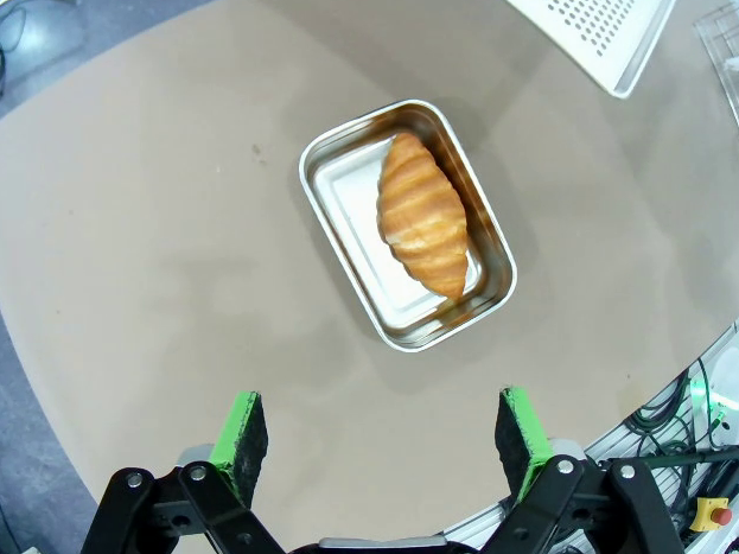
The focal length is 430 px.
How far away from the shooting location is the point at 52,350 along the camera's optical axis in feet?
1.105

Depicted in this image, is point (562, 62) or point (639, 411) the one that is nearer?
point (562, 62)

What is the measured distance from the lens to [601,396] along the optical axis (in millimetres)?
422

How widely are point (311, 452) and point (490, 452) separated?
18.1 cm

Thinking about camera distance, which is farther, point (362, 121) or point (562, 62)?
point (562, 62)

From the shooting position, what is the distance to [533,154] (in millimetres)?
397

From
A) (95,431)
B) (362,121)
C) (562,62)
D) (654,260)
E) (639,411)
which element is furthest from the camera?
(639,411)

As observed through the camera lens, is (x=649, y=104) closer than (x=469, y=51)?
No

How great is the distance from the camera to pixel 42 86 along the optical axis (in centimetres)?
103.6

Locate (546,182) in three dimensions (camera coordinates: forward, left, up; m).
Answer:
(0.400, -0.177, 0.095)

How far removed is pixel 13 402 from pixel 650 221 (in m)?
1.729

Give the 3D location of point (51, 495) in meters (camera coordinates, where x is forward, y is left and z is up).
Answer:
(1.086, 1.132, -0.773)

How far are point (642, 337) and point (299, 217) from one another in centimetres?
40.1

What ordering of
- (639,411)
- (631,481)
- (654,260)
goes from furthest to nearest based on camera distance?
(639,411)
(654,260)
(631,481)

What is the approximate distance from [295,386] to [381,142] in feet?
0.750

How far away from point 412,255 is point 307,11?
257mm

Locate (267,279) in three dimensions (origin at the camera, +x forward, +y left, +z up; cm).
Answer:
(36.6, 8.8, -0.2)

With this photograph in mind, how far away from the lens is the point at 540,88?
0.396m

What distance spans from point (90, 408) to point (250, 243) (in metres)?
0.231

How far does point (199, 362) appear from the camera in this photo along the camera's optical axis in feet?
1.182

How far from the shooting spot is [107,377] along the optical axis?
1.138 feet

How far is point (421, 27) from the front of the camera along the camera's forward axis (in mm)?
375

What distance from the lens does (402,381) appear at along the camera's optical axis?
1.271 feet
